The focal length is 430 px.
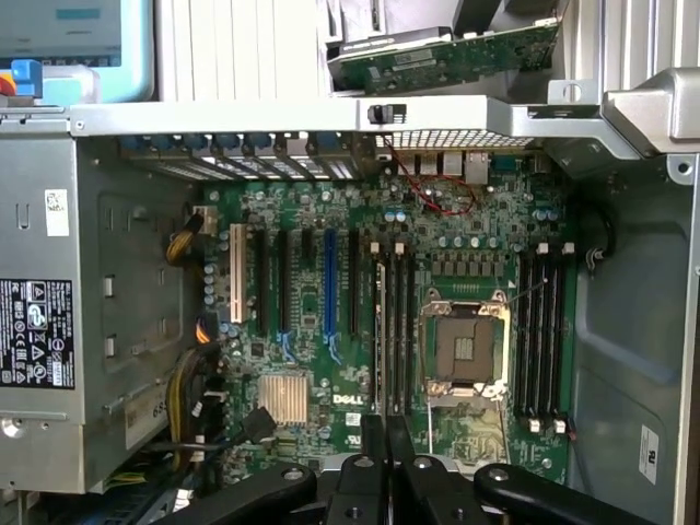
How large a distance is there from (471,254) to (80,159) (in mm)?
288

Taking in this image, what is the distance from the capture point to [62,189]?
23.8cm

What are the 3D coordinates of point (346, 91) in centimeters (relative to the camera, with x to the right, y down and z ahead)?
(-0.3, -14.2, 34.6)

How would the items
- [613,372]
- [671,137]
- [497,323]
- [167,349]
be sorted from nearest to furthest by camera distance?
[671,137], [613,372], [167,349], [497,323]

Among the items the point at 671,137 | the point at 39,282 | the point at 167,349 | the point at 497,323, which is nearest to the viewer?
the point at 671,137

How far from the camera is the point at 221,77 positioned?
39.1cm

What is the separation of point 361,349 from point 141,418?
0.587 feet

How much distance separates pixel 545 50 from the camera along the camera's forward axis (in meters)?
0.30

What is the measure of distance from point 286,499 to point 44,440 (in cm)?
23.9

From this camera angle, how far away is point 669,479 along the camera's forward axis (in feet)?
0.77

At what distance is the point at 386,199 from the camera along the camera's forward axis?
36.7 centimetres

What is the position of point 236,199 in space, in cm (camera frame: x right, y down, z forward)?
(-9.9, -6.0, 37.9)

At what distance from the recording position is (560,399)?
1.189 ft

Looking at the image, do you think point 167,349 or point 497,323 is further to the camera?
point 497,323

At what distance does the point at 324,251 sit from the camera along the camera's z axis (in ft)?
1.21

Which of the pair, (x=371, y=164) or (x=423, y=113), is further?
(x=371, y=164)

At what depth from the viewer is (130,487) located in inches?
13.07

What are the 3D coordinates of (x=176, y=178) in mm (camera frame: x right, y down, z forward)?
(-141, -72, 350)

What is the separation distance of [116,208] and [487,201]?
27.8cm

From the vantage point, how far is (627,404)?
0.921 feet

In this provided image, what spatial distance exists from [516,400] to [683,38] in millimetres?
334

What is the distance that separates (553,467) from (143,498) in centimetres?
33.6

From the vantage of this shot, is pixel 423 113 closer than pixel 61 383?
Yes
